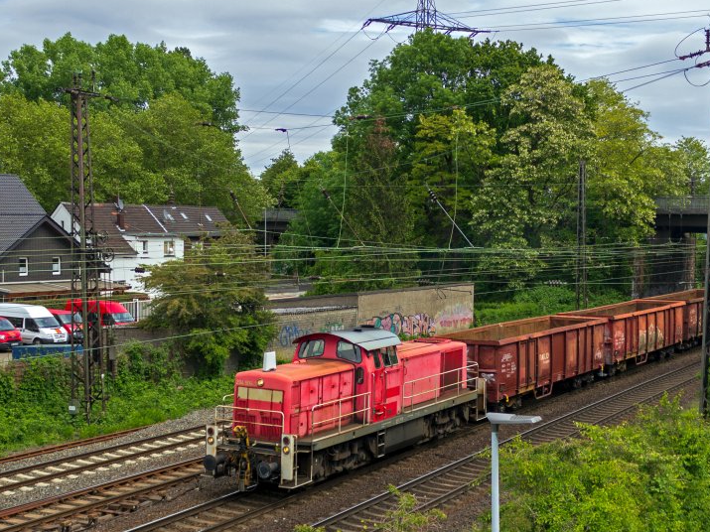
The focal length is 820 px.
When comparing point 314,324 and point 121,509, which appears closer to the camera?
point 121,509

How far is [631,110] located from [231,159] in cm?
3603

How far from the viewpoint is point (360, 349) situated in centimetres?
1998

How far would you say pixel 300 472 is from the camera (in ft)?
62.2

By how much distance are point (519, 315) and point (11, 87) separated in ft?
183

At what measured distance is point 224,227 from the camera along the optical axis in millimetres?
36405

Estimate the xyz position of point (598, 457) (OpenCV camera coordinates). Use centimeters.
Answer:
(382, 300, 1256)

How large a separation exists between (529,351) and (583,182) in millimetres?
16900

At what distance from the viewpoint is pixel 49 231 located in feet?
163

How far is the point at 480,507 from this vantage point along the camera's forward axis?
59.1ft

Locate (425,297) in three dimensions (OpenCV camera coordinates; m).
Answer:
(3.92, 1.73, 45.03)

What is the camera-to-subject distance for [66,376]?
28.3 meters

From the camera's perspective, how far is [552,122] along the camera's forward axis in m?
51.9

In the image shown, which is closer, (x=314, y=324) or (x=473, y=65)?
(x=314, y=324)

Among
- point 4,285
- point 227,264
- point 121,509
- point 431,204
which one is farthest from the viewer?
point 431,204

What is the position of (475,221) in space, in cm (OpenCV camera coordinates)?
(776, -284, 5225)

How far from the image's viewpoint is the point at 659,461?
13.4 m

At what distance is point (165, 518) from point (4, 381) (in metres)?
12.1

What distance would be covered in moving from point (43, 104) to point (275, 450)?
177ft

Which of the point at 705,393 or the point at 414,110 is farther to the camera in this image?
the point at 414,110

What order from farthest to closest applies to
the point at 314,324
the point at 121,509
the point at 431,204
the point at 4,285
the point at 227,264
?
the point at 431,204
the point at 4,285
the point at 314,324
the point at 227,264
the point at 121,509

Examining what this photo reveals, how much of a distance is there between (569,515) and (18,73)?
82.5 m

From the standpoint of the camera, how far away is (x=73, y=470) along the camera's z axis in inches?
835
